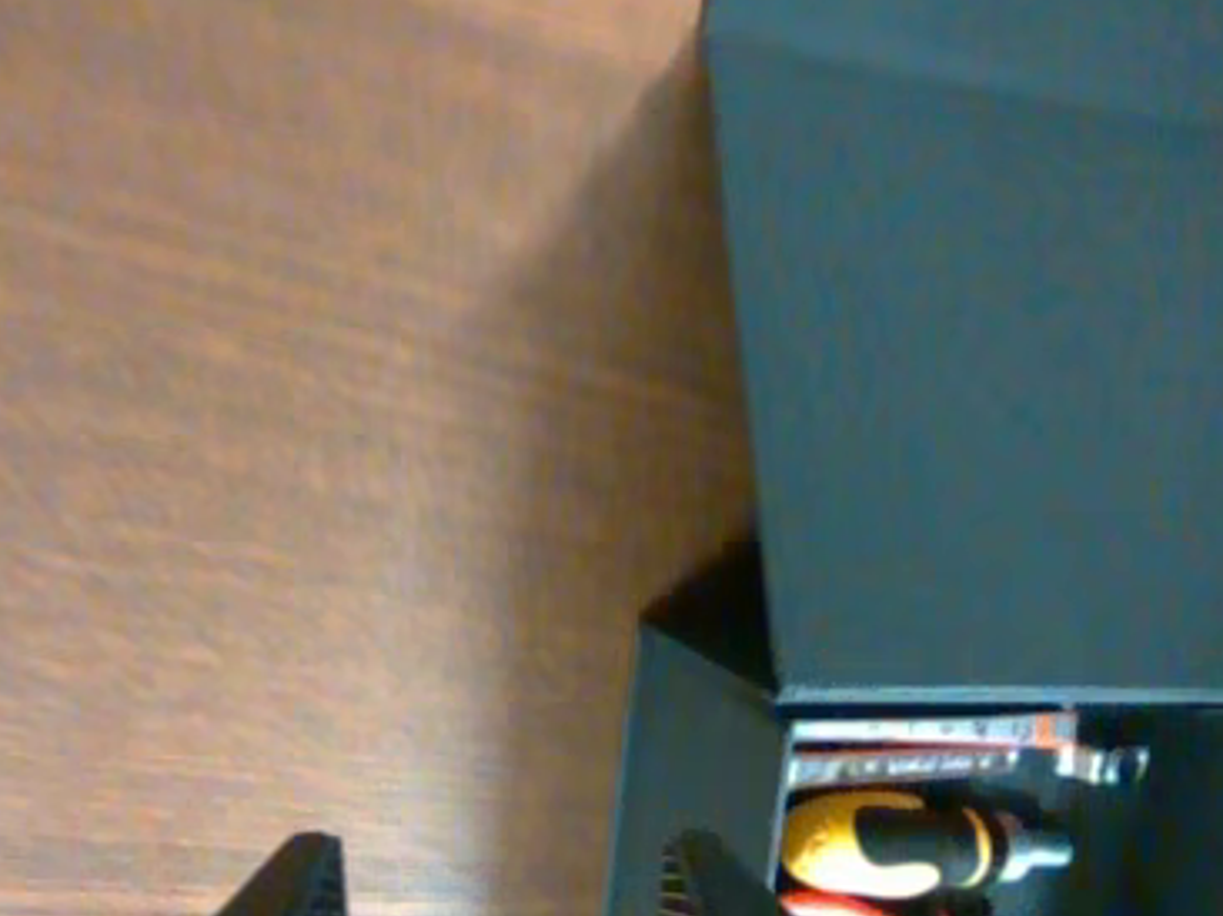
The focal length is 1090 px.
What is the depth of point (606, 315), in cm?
29.8
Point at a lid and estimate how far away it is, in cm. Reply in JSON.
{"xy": [1067, 506], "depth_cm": 25.8}
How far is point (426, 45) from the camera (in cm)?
27.5
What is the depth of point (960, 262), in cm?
28.2
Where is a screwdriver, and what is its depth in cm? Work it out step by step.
Position in the image: (877, 847)
Edges: (927, 807), (927, 894)
Size in the image = 894 - 807 = 87 px
True size: about 2.6 cm
Distance = focal length * true size / size in the image = 1090 * 2.6 / 87 = 32.6 cm
